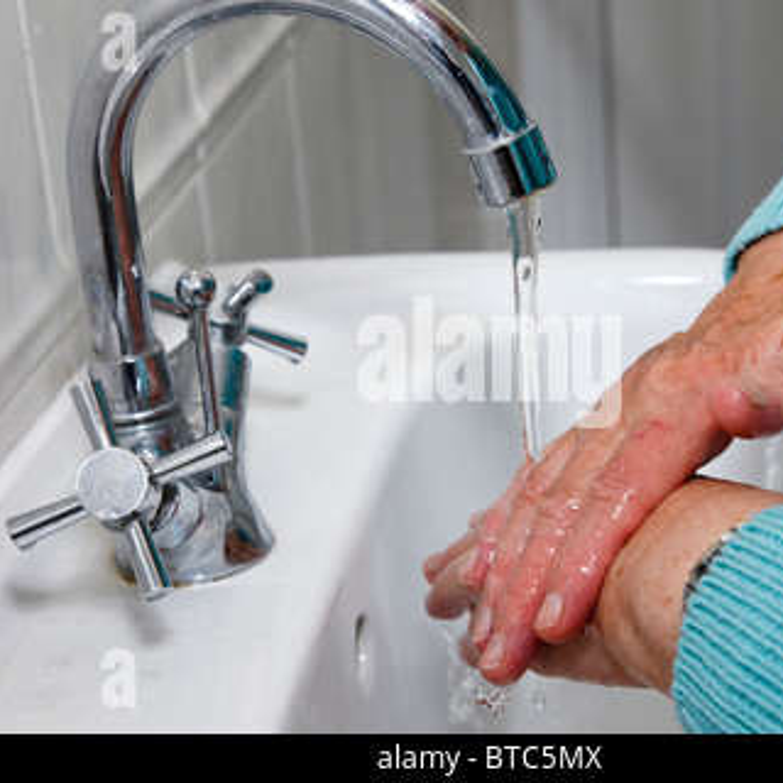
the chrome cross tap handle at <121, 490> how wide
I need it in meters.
0.075 m.
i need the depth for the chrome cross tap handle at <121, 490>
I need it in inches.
26.1 in.
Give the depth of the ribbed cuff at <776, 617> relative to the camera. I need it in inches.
24.3 in.
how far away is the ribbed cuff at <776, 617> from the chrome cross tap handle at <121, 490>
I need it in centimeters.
22.0 cm.
